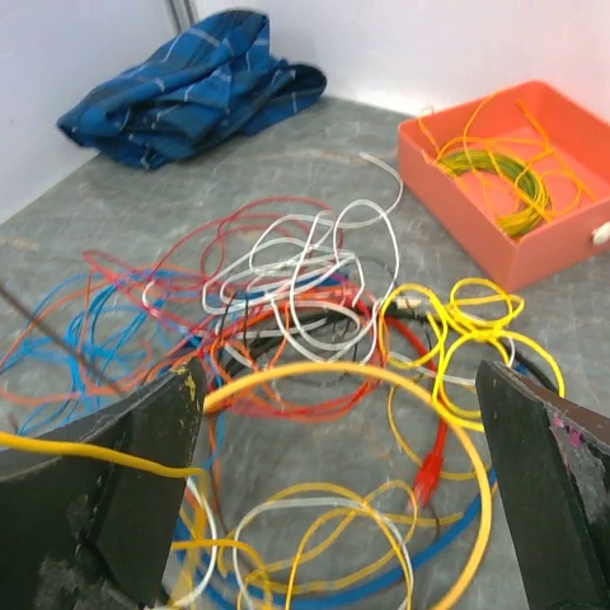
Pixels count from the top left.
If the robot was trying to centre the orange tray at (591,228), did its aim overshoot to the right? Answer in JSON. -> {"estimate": "no"}
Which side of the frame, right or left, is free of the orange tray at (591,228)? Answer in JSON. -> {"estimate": "left"}
